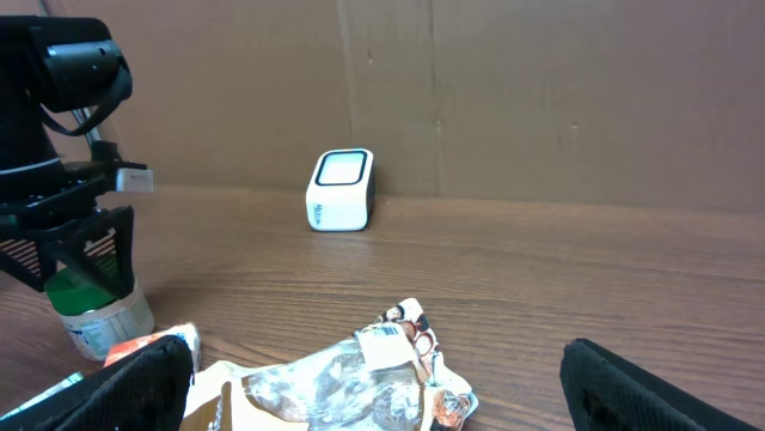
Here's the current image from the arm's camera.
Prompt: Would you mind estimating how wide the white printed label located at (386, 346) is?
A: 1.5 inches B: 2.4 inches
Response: A

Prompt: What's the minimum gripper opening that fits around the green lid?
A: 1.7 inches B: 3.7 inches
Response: A

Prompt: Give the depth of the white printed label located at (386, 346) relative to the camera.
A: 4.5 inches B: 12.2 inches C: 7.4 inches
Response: B

